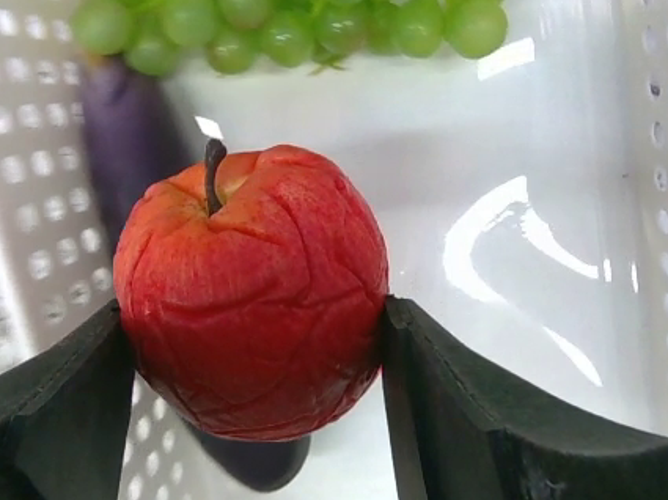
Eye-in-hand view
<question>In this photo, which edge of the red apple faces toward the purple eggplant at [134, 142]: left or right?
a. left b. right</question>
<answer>a</answer>
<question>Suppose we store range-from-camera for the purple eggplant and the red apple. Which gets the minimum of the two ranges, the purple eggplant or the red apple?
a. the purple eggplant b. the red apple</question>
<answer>b</answer>
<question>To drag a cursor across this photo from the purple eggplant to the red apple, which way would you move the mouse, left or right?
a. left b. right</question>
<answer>b</answer>
